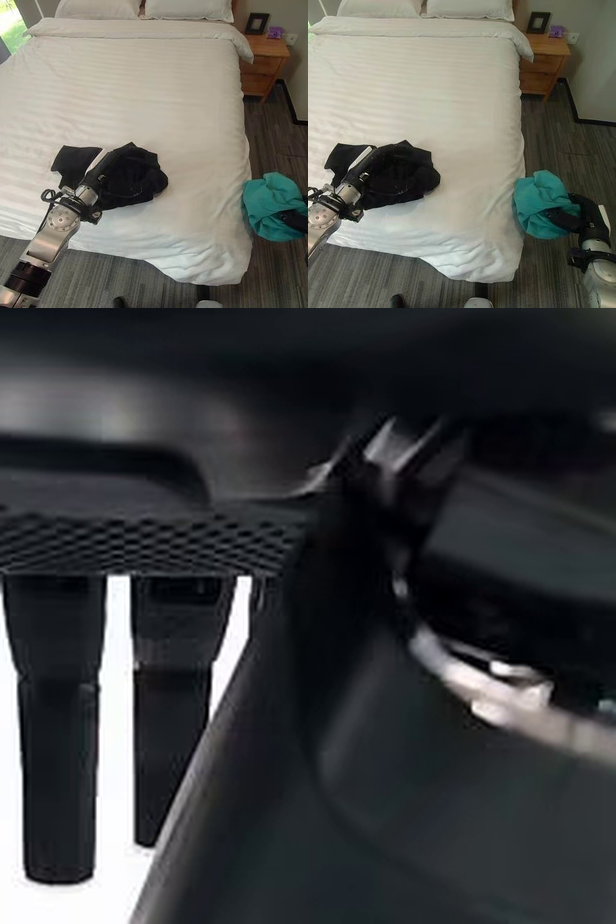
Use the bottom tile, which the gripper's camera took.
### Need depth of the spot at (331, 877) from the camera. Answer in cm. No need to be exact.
Depth: 7 cm.

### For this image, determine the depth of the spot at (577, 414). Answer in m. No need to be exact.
About 0.07 m.

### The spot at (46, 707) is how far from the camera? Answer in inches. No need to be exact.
I'd estimate 6 in.

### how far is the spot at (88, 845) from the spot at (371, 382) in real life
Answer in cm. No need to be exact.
Approximately 12 cm.

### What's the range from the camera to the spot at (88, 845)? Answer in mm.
Close to 157 mm.

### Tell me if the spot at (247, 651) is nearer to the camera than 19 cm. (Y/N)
Y

